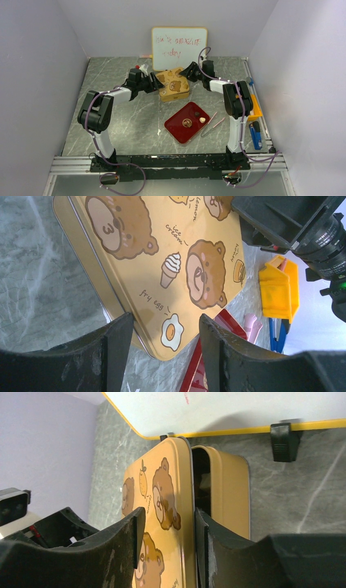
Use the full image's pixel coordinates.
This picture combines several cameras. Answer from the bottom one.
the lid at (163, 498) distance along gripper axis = 0.009 m
